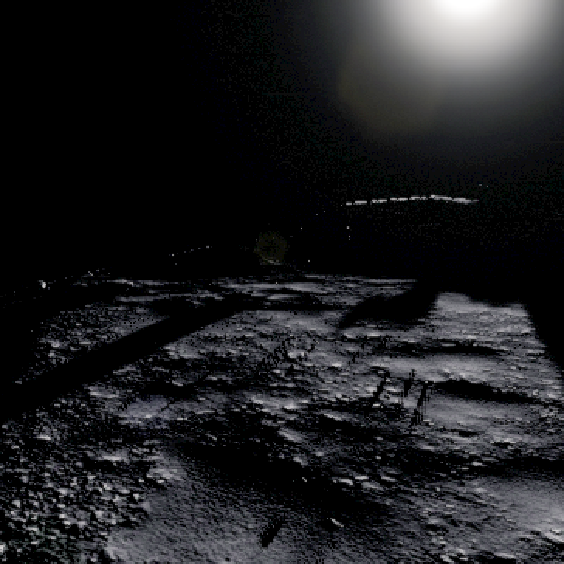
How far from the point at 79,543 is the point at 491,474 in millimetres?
2080

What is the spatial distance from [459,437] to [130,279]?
25.6ft

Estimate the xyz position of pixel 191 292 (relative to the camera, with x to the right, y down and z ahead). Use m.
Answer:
(-1.50, 0.21, 7.93)

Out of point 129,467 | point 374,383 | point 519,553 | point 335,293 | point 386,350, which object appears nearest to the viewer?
point 519,553

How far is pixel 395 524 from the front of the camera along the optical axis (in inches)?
87.2

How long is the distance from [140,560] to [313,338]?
11.4 feet

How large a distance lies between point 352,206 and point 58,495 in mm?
18288

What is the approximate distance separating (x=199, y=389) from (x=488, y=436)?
2.05 metres

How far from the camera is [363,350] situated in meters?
4.83

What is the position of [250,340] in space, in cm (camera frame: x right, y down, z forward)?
(-36, 65, 521)

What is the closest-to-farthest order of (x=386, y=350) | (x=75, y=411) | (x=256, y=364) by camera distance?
(x=75, y=411) → (x=256, y=364) → (x=386, y=350)

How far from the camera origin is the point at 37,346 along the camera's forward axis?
5.09 m

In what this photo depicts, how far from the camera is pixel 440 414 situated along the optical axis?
3459 millimetres

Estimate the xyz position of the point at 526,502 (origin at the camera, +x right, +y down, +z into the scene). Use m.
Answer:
(1.12, 1.05, 2.40)

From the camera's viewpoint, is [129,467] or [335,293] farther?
[335,293]

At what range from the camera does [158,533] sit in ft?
6.92

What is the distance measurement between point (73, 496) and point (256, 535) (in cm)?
103

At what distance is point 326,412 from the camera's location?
3.47 metres

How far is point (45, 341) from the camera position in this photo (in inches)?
206

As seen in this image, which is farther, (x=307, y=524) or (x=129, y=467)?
(x=129, y=467)

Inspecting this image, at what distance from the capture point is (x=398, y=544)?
81.6 inches

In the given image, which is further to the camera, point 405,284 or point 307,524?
point 405,284

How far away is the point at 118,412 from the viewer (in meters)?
3.44
